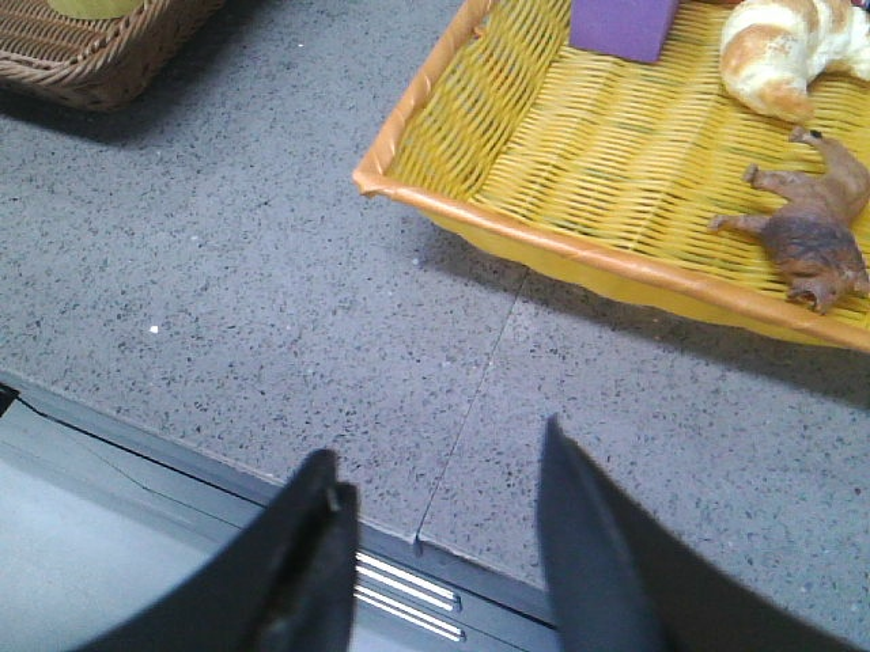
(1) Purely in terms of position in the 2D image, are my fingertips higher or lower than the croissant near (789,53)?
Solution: lower
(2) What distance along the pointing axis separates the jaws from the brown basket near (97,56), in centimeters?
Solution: 31.3 cm
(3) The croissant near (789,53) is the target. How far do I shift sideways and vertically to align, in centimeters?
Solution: 19.8 cm right, 7.3 cm up
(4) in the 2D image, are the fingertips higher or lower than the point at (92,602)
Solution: higher
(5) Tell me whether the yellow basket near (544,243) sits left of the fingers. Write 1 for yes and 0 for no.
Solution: 0
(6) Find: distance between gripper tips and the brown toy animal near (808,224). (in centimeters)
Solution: 28.1 cm
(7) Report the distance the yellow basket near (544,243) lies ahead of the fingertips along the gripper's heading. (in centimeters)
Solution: 18.1 cm
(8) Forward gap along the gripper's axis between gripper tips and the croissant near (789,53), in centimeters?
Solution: 31.5 cm
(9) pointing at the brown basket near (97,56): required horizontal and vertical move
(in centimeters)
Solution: 19.6 cm left, 7.1 cm up
